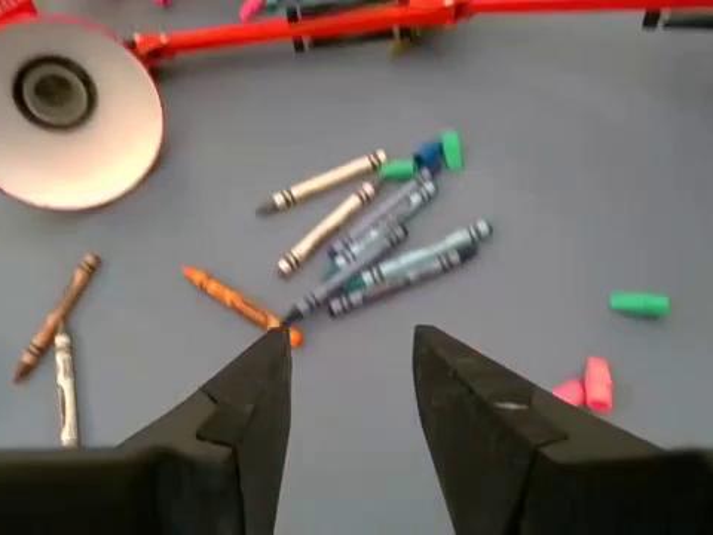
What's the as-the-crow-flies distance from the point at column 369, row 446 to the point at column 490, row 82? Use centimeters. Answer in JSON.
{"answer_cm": 24.9}
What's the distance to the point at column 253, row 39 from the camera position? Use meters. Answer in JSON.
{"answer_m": 0.351}
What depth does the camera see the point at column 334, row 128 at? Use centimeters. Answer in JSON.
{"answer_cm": 33.6}
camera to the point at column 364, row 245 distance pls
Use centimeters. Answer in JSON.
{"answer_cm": 28.6}
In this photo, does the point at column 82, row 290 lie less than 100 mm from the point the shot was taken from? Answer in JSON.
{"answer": false}
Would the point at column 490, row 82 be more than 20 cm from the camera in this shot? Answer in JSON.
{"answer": true}
